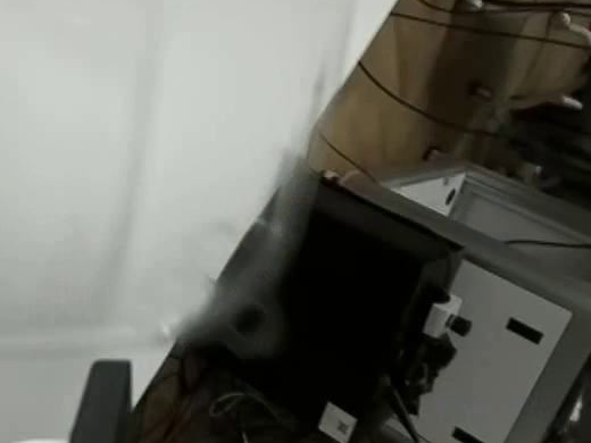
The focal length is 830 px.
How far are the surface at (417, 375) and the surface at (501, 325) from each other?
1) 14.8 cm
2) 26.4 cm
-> 1)
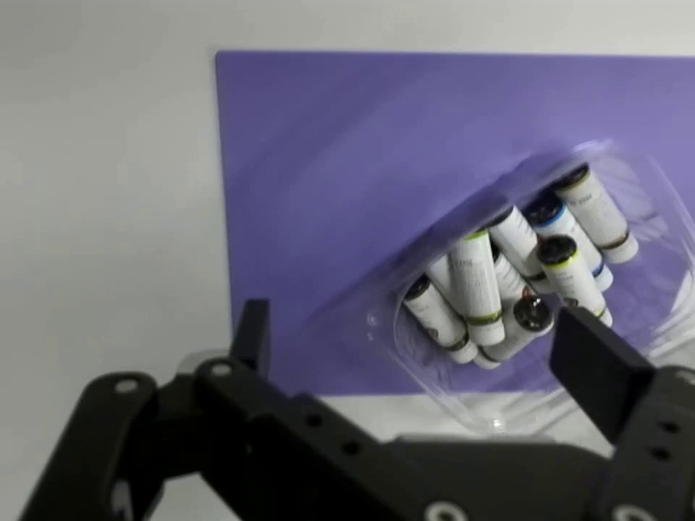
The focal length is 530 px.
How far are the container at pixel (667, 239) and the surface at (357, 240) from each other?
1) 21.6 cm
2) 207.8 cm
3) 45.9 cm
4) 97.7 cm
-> 1)
